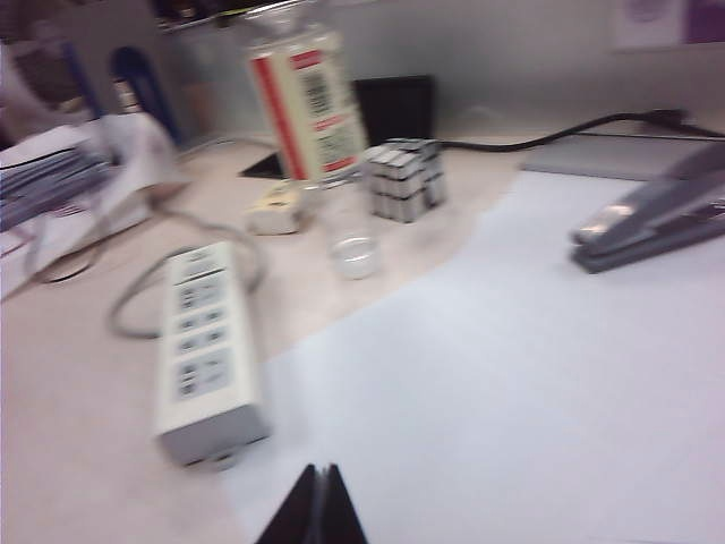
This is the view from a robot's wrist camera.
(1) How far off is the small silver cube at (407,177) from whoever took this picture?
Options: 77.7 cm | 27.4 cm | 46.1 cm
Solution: 46.1 cm
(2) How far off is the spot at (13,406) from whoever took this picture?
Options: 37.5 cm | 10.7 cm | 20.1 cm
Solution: 37.5 cm
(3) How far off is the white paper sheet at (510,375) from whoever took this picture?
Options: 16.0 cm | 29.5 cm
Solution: 29.5 cm
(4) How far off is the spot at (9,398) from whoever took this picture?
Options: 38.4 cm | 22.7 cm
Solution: 38.4 cm
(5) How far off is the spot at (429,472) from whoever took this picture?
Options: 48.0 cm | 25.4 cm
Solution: 25.4 cm
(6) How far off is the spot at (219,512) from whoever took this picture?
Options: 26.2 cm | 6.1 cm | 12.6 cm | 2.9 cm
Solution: 26.2 cm
